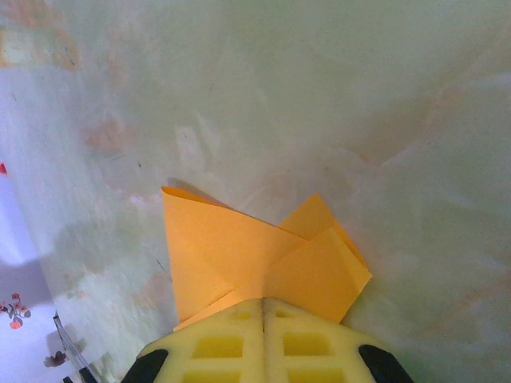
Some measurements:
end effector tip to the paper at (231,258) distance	1.9cm
